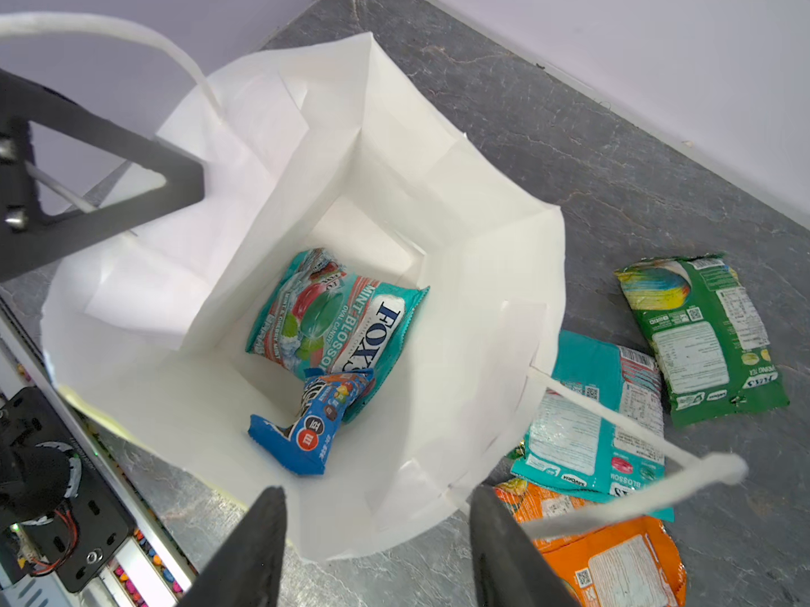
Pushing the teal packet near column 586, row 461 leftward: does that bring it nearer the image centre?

yes

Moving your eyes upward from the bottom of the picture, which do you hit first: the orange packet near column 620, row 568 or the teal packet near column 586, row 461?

the orange packet

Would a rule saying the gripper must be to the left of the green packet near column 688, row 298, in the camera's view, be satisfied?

yes

